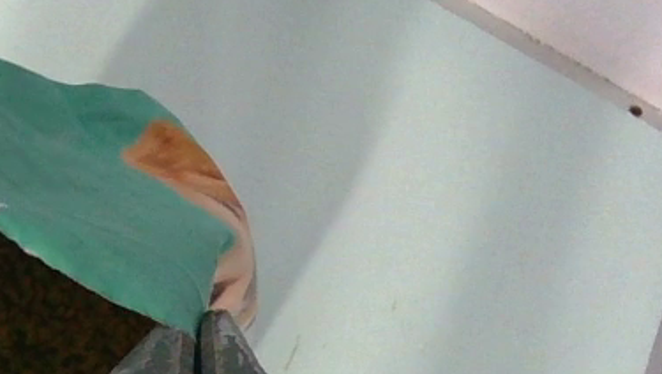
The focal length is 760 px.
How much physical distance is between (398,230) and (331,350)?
105mm

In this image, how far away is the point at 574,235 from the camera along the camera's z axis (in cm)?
62.6

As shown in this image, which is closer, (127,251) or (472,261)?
(127,251)

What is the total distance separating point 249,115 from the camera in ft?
1.862

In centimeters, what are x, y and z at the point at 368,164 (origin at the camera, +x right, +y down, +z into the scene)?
(2.5, -1.6, 58.7)

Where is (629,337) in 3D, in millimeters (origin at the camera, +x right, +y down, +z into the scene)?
(221, 115, 612)

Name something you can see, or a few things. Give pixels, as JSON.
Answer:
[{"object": "green pouch", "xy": [64, 186]}]

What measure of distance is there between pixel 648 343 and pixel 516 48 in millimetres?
255

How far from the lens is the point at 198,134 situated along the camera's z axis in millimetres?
549

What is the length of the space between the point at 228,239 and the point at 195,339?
4.2cm

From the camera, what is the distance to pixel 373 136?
596 millimetres

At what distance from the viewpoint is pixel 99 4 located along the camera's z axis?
0.557 metres

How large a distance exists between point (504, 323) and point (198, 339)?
1.603 ft

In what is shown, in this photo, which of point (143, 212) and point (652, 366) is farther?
point (652, 366)

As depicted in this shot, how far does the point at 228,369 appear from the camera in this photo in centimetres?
10.5

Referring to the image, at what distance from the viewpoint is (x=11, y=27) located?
0.528 metres

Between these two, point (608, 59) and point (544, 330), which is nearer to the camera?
point (544, 330)

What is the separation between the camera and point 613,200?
649mm
